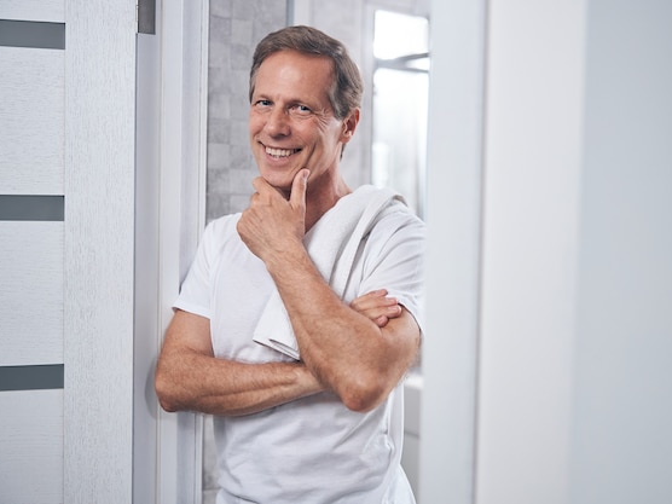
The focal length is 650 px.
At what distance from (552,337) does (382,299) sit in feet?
2.35

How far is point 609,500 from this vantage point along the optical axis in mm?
477

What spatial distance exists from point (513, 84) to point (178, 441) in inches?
45.5

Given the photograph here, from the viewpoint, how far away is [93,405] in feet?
4.10

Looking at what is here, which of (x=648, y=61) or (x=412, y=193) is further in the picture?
(x=412, y=193)

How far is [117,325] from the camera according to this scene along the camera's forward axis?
1256 millimetres

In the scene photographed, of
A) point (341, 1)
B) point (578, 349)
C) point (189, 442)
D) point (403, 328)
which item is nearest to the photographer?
point (578, 349)

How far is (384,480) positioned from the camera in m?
1.30

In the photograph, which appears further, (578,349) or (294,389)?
(294,389)

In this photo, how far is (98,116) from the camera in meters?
1.22

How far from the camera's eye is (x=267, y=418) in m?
1.28

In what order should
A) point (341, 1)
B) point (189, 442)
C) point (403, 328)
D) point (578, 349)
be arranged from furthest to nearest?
point (341, 1)
point (189, 442)
point (403, 328)
point (578, 349)

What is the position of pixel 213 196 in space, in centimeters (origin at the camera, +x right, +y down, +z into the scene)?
(-37, -17, 200)

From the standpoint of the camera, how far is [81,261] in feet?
4.02

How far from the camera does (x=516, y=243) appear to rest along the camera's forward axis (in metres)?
0.48

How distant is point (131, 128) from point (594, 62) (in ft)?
3.23

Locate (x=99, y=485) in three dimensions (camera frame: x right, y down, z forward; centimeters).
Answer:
(-45, 45, 126)

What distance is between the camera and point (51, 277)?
48.1 inches

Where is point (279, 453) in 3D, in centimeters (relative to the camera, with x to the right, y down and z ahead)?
(-11, 39, 125)

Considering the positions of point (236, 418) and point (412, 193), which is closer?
point (236, 418)

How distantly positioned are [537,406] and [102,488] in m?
1.05

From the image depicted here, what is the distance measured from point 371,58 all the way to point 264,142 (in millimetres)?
943

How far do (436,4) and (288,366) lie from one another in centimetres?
81
